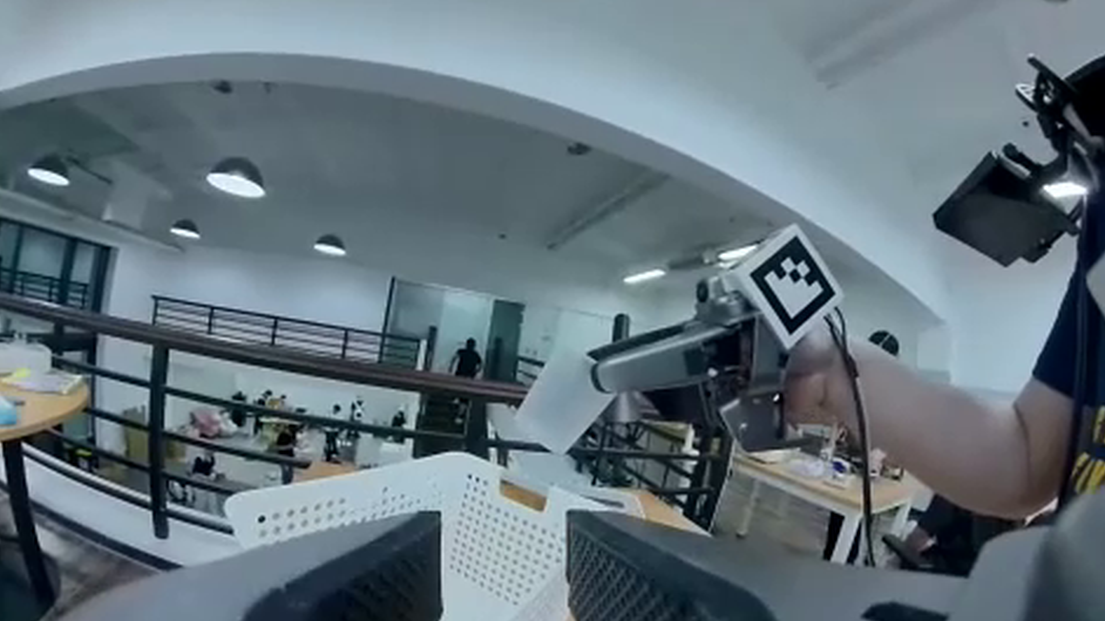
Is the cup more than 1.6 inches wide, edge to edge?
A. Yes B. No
A
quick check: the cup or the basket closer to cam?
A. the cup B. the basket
A
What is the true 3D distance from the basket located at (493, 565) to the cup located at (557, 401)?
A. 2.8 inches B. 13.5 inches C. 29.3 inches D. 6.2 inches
B
